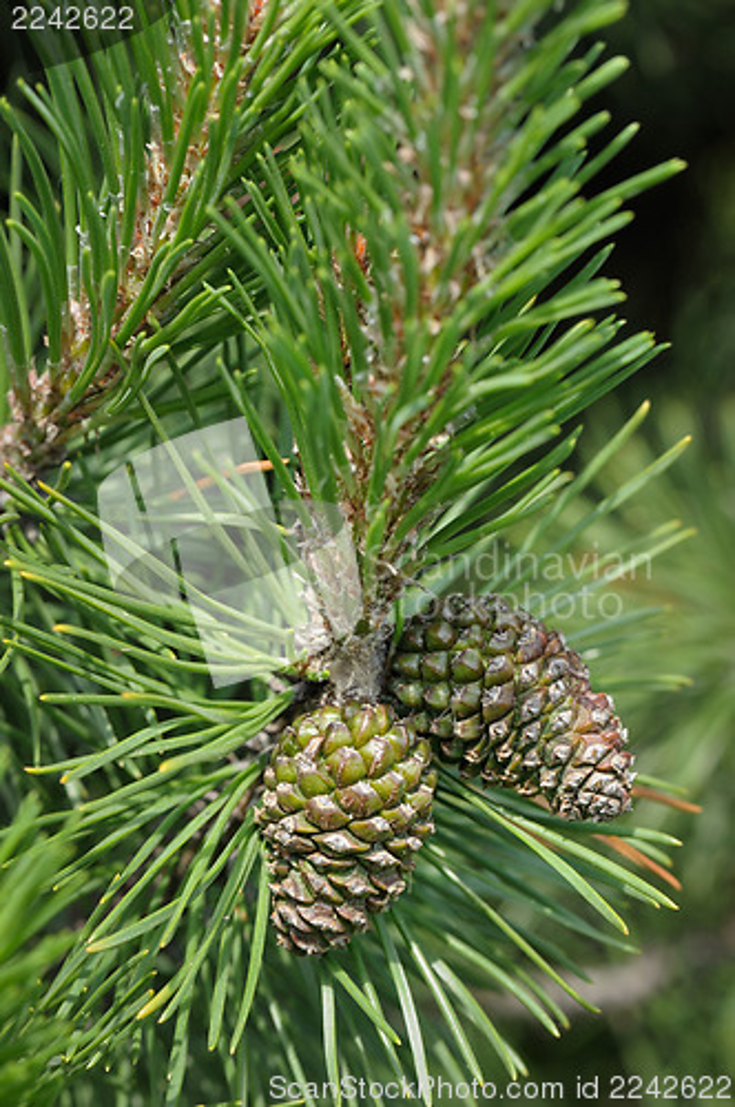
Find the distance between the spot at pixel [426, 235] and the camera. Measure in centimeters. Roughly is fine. Approx. 20 cm.
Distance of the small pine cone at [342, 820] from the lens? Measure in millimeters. Approx. 221 mm.
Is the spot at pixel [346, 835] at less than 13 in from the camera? Yes.
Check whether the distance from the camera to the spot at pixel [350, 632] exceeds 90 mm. Yes.
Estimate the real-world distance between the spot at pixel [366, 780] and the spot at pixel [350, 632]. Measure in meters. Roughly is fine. Approx. 0.02 m.
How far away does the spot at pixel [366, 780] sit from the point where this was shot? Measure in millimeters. Approx. 222 mm.
